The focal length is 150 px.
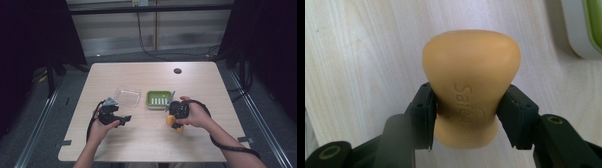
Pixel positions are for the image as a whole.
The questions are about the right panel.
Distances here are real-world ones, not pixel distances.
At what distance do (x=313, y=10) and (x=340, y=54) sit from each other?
4.5 centimetres

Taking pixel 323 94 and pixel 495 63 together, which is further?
pixel 323 94

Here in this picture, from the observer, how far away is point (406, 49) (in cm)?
13.7

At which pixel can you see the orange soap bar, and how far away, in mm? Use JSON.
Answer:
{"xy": [470, 84], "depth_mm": 72}

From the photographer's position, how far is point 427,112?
0.071 meters

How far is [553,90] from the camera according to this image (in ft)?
0.438

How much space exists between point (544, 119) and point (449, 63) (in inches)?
1.90

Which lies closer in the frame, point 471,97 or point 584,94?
point 471,97

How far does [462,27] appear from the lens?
132mm

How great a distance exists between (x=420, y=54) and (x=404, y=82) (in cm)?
3.0

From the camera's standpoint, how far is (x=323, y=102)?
14.7cm

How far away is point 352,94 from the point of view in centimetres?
14.4

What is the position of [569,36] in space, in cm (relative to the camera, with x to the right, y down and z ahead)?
(9.1, -3.7, 11.8)

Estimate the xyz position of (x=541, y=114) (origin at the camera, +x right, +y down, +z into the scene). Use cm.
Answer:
(7.9, 2.8, 13.6)

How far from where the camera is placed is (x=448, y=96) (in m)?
0.079

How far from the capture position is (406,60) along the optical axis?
0.138 metres

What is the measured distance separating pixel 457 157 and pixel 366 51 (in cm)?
13.0
